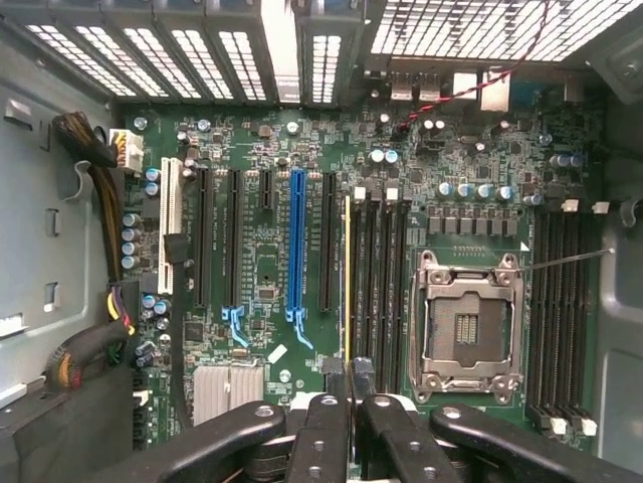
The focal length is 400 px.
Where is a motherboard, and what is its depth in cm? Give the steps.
Pixel: (358, 233)
Endpoints: (126, 273), (597, 273)
Size in the image = 597 - 126 = 471 px
Physical size: about 31.9 cm
Depth = focal length * physical size / size in the image = 400 * 31.9 / 471 = 27.1 cm
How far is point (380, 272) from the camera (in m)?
0.263
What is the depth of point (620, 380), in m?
0.251
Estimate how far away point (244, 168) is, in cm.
26.2
